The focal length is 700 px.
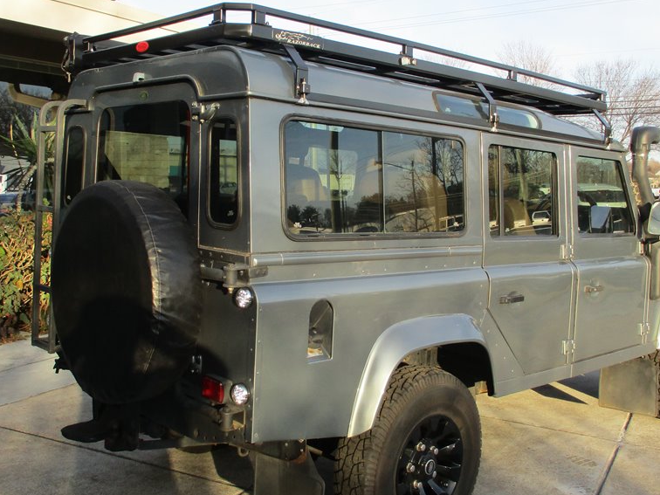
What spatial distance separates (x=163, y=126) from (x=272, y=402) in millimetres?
1463

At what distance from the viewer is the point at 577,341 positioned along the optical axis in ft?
14.6

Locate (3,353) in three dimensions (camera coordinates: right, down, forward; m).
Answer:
(-3.19, 1.03, 6.86)

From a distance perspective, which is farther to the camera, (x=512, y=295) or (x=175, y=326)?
(x=512, y=295)

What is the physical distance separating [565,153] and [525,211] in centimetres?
58

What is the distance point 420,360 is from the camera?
3.74 metres

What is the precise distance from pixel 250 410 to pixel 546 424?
11.0 ft

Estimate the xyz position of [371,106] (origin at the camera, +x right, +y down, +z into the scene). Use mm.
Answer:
(195, -667, 3282)

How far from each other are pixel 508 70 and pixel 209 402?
2.71 meters

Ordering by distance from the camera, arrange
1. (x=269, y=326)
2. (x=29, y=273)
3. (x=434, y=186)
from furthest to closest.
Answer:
(x=29, y=273) > (x=434, y=186) > (x=269, y=326)

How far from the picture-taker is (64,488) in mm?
4063

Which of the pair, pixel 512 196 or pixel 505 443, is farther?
pixel 505 443

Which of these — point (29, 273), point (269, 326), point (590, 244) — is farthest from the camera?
point (29, 273)

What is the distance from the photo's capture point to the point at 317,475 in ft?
10.1

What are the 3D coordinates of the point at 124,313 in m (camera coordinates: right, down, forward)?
(-0.85, 0.27, 2.89)

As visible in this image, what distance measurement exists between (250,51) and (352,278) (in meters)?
1.10

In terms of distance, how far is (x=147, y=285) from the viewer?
2786 millimetres

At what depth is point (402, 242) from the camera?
345cm

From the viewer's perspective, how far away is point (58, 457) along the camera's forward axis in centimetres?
452

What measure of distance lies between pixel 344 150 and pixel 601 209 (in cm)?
239

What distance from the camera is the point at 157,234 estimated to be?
2824 mm

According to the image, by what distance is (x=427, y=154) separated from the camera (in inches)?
142

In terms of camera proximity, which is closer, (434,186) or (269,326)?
(269,326)
